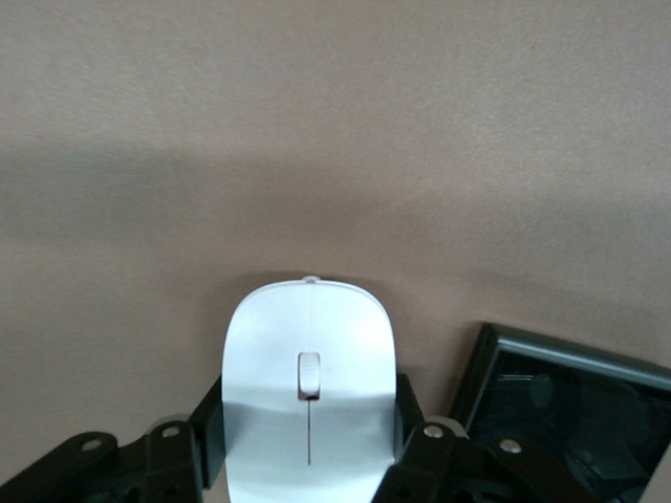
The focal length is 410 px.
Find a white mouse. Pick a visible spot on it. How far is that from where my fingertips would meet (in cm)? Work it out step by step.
Where the fingertips would meet: pixel (313, 409), depth ≈ 16.4 cm
White mouse: pixel (308, 372), depth ≈ 13.1 cm
Forward = object depth − fingertip depth = 13.1 − 16.4 = -3.3 cm
Right of the fingertips ≈ 0.1 cm
Down from the fingertips ≈ -2.5 cm
Distance = √(forward² + right² + down²) = √((-3.3)² + 0.1² + (-2.5)²) = 4.1 cm
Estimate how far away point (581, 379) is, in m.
0.139
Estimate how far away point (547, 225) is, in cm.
13.9
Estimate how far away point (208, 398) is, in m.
0.137
